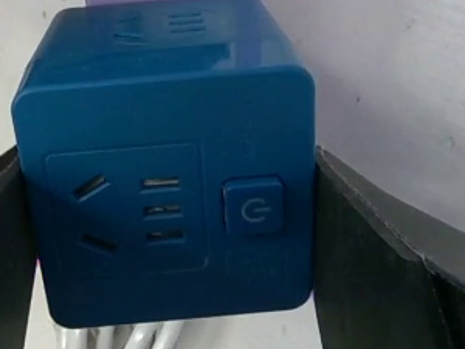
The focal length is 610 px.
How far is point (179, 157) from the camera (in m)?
0.12
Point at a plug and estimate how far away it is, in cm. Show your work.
Location: (165, 114)
Edges: (23, 172), (314, 147)
Size in pixels = sqrt((314 - 23)^2 + (172 - 147)^2) = 292 px
Actual size ≈ 5.8 cm
Depth = focal length * actual size / size in pixels = 610 * 5.8 / 292 = 12.1 cm
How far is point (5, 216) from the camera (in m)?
0.11
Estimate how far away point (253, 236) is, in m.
0.13
